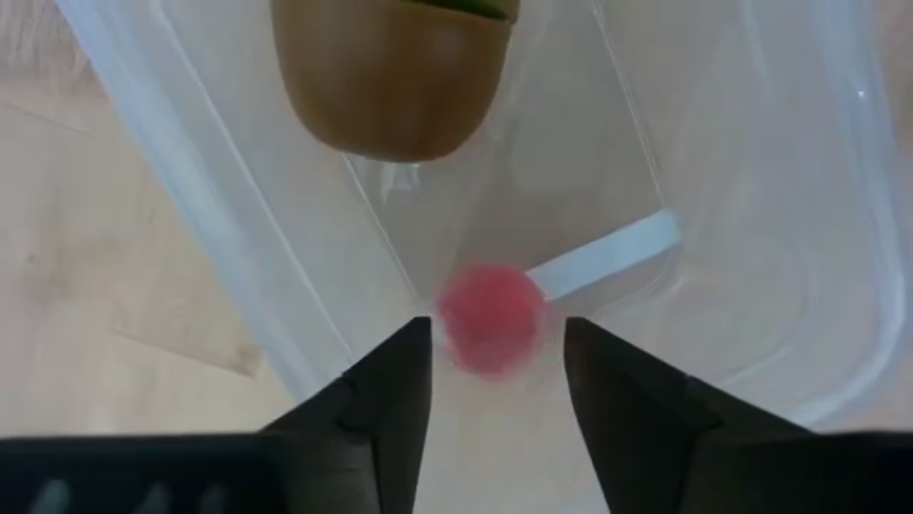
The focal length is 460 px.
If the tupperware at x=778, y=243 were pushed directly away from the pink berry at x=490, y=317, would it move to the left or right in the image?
right
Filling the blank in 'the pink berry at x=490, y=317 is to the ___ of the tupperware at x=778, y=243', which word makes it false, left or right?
right
